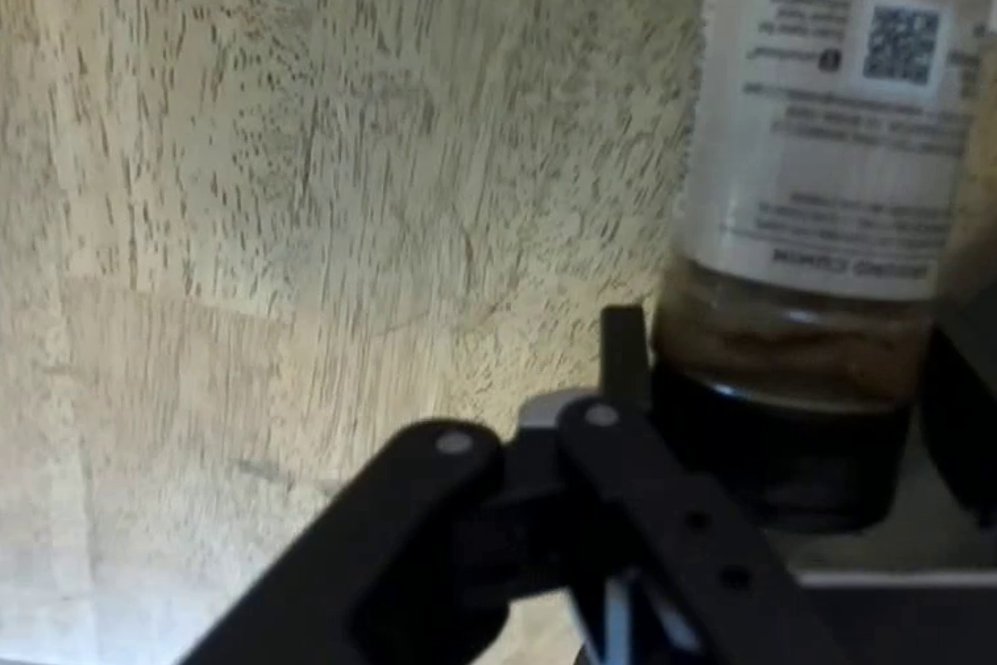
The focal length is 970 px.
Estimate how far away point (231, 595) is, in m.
0.425
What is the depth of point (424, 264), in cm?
29.3
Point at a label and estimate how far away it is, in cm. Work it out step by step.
Position in the image: (843, 44)
Endpoints: (696, 107), (963, 148)
Apparent span = √((963 - 696)² + (148 - 107)²) = 270 px
Actual span ≈ 3.8 cm
Distance = focal length · actual span / apparent span = 970 · 3.8 / 270 = 13.7 cm
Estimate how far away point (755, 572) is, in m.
0.088
